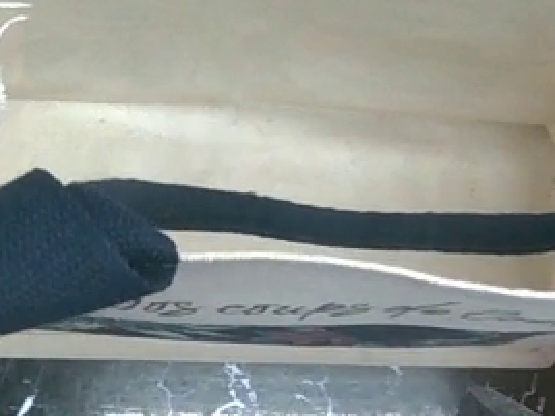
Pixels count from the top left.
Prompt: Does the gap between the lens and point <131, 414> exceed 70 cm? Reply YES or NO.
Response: NO

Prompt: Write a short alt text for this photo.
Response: A dark navy fabric strip lies across a pale beige surface.

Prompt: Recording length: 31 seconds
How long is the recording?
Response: The recording is 31 seconds long.

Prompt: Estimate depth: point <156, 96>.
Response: 44.4 cm

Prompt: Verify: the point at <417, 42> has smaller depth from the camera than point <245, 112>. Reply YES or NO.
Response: YES

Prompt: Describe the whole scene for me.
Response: A long dark strip, with a wider piece of folded, woven-looking dark fabric at the left, stretches across a pale beige surface. Below it is a greyish area with a bright upper edge and partly visible script lettering. Along the bottom of the photo is a dark grey surface with white streaks.

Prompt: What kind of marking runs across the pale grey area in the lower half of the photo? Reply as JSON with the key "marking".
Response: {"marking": "handwriting-style lettering"}

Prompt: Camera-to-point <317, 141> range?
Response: 47.2 cm

